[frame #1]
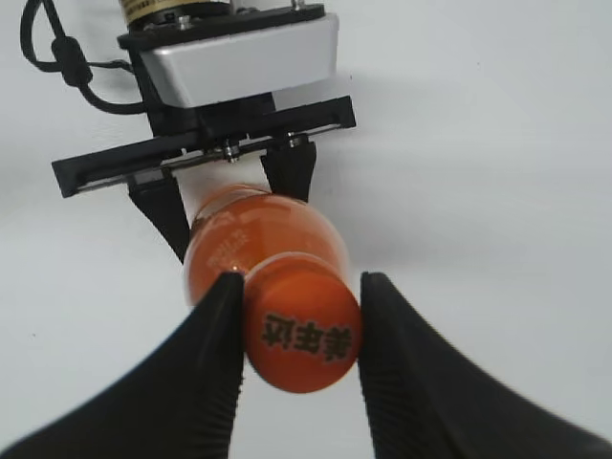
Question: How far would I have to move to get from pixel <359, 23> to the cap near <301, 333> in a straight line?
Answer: roughly 28.7 cm

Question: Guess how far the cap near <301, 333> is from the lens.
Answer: 10.7 cm or so.

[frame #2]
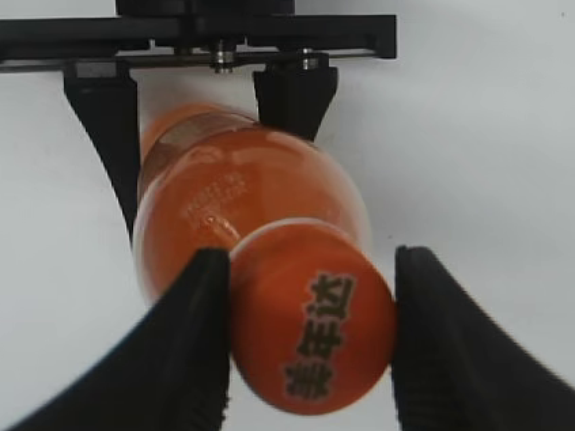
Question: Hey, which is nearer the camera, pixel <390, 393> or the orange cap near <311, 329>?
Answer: The orange cap near <311, 329> is the nearer one.

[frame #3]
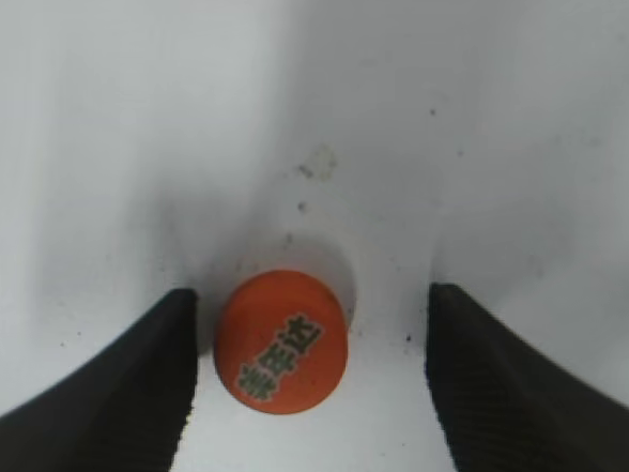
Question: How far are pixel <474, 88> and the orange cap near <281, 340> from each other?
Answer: Around 6.1 cm, point to point.

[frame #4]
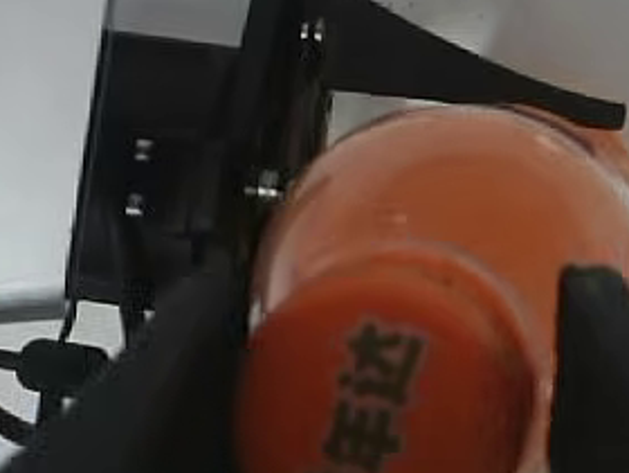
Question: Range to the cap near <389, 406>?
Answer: It's about 10.8 cm away.

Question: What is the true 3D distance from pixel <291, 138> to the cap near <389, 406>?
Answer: The distance is about 15.0 cm.

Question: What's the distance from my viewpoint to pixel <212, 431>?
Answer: Close to 10.7 cm.

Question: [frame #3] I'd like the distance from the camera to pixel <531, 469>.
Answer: Looks like 7.1 cm.

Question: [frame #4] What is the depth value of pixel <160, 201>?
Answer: About 23.7 cm.

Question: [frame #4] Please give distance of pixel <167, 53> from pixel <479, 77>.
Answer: Close to 7.1 cm.

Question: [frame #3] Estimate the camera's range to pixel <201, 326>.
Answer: 11.6 cm or so.

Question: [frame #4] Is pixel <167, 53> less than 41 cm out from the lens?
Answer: Yes

